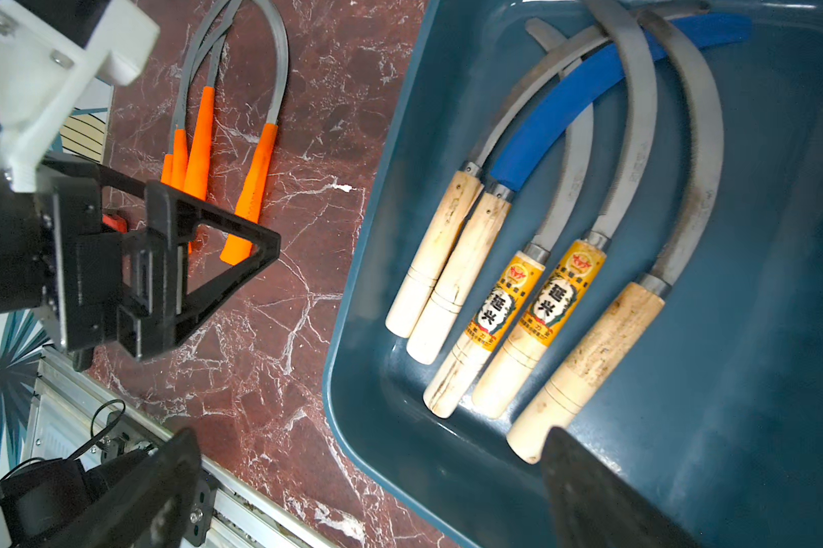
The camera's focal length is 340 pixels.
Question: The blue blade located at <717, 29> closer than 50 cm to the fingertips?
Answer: Yes

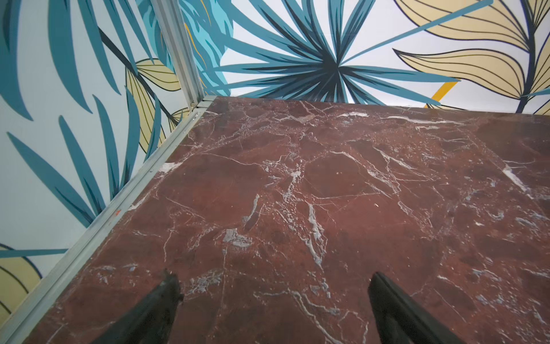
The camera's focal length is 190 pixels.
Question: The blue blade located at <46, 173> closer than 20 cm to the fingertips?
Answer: No

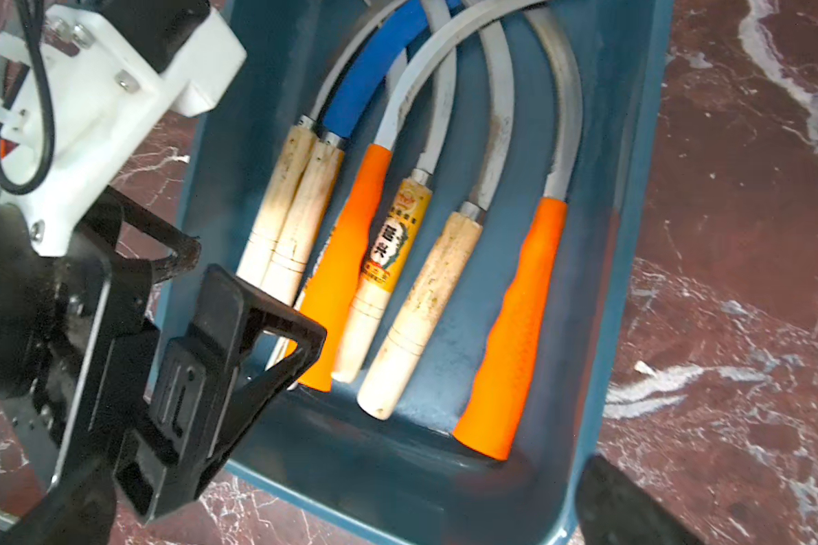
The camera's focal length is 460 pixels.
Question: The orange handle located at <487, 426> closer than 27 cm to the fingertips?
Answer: Yes

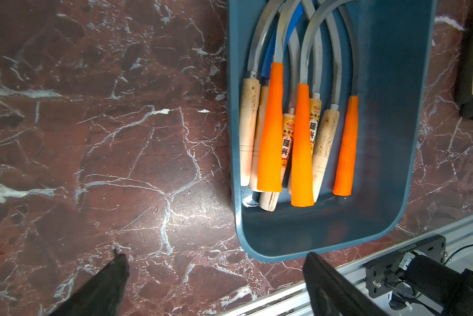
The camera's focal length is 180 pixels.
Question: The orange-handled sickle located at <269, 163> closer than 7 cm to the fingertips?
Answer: No

